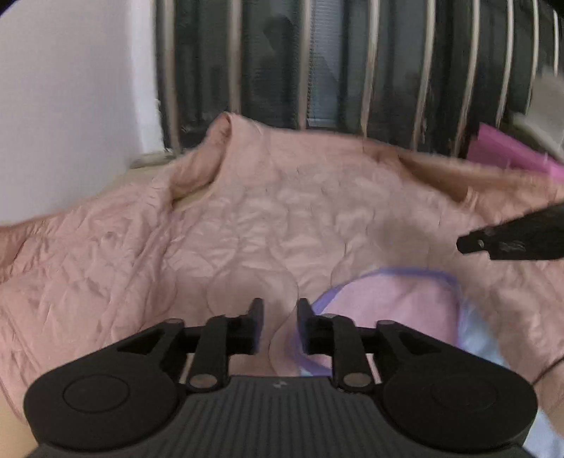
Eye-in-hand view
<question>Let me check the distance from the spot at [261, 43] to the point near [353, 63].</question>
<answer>7.7 inches</answer>
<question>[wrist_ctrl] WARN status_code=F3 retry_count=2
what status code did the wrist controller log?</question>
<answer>F3</answer>
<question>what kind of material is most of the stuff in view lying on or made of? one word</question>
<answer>Fabric</answer>
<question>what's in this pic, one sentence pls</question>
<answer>A wrist camera view of rumpled, quilted peach fabric in front of dark panes with vertical bars, with black gripper parts in the foreground.</answer>
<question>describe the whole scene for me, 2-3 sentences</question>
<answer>A large piece of quilted peach fabric is spread in rumpled folds across the view, with a smaller purple-edged piece of cloth near the middle. Behind it are a pale wall on the left and a dark area crossed by light vertical bars. Black gripper parts show along the bottom, and another black mechanical part comes in from the right.</answer>
